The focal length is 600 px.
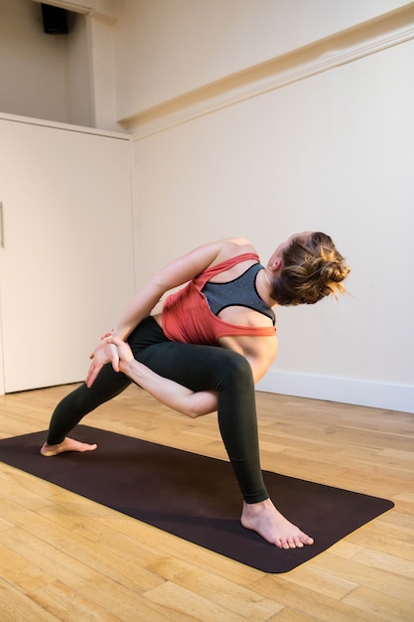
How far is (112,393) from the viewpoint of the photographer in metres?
2.10

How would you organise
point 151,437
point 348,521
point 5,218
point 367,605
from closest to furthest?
point 367,605 < point 348,521 < point 151,437 < point 5,218

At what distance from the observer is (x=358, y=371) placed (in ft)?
10.7

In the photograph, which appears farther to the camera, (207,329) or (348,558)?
(207,329)

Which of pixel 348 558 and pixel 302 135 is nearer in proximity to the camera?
pixel 348 558

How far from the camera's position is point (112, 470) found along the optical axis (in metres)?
2.19

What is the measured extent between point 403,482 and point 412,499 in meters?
0.16

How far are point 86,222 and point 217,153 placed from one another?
1.09 m

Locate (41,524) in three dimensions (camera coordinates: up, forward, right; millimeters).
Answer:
(-610, 1712, -475)

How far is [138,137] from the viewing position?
453 cm

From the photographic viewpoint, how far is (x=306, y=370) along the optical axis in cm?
354

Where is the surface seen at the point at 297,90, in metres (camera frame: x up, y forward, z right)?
(1.27, 3.46, 0.52)

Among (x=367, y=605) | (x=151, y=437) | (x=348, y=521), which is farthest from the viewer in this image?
(x=151, y=437)

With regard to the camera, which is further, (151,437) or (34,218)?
(34,218)

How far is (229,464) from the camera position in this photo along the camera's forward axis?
7.22 feet

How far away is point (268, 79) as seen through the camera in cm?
361

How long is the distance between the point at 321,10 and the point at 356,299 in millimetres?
1575

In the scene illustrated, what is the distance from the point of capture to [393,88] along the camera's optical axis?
3027mm

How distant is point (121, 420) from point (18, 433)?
0.50m

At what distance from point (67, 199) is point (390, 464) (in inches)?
116

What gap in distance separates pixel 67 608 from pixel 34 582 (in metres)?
0.15

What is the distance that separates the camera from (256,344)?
5.75ft

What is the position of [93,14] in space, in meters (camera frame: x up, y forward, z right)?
(2.23, 4.51, -0.85)
